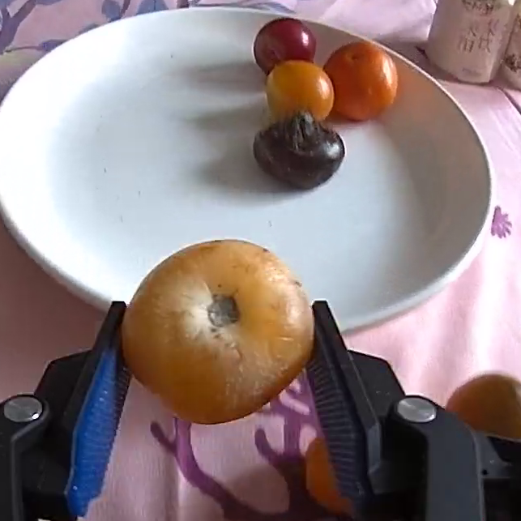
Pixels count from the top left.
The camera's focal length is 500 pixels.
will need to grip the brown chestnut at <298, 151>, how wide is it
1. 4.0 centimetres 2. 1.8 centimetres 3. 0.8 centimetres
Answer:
1
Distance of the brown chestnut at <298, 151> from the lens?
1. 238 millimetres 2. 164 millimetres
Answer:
1
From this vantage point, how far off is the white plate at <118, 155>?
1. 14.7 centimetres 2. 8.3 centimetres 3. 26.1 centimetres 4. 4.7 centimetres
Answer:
3
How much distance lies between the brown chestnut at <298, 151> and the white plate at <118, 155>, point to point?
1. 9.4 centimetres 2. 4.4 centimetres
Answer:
1
